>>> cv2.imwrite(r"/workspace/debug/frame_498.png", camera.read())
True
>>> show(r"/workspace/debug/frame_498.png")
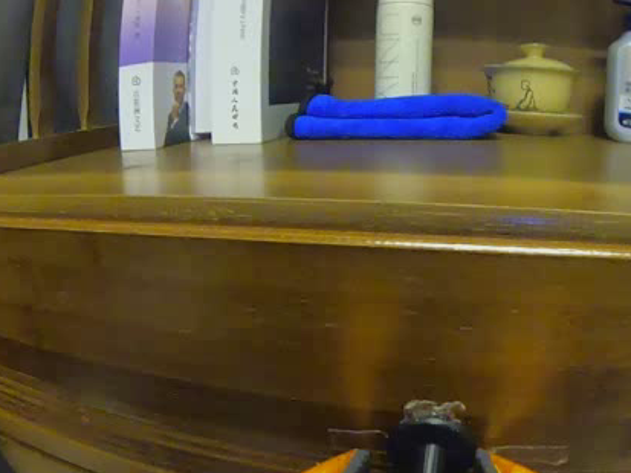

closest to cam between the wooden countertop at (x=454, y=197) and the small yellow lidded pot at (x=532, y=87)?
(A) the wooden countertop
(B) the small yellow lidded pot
(A)
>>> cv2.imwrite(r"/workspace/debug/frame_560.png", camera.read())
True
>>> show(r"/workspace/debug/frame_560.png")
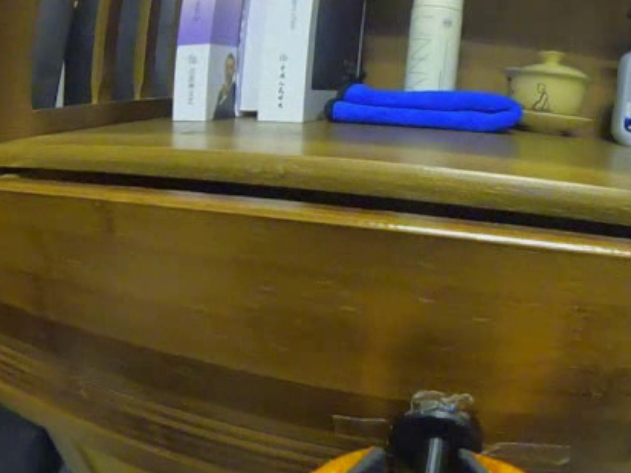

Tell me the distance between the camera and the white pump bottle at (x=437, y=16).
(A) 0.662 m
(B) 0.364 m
(B)
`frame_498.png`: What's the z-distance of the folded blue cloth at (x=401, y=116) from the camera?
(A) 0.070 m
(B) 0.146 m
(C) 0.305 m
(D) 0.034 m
(C)
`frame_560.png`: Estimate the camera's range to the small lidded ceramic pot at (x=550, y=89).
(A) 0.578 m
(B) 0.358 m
(B)
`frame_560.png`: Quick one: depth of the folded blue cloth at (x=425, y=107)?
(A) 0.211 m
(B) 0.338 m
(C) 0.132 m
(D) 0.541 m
(B)
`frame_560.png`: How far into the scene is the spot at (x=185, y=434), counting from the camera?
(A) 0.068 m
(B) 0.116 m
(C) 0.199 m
(C)
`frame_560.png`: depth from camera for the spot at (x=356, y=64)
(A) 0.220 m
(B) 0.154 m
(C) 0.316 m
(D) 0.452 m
(D)
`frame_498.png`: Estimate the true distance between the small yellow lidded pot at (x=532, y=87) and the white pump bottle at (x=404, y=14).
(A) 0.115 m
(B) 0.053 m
(A)
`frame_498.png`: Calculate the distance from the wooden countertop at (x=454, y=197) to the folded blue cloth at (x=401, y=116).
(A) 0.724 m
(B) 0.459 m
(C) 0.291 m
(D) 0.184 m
(D)
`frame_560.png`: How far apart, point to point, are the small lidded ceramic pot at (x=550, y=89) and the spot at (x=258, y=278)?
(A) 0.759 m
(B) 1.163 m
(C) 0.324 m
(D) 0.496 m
(C)
